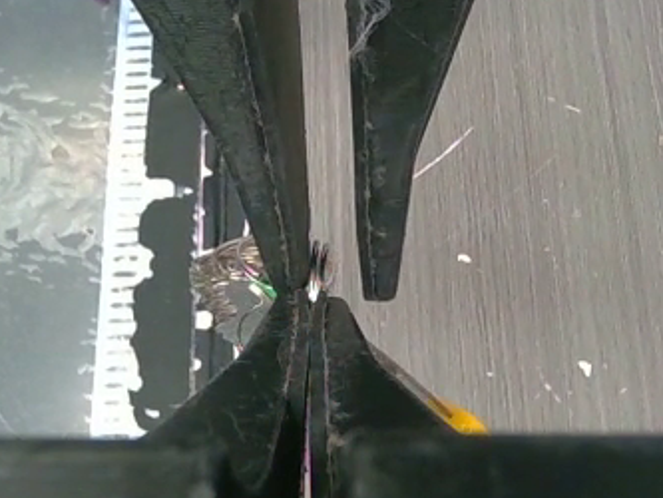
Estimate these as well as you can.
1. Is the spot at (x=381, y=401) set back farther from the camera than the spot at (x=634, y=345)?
No
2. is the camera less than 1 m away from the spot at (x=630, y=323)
Yes
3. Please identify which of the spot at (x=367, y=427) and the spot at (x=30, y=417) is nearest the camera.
The spot at (x=367, y=427)
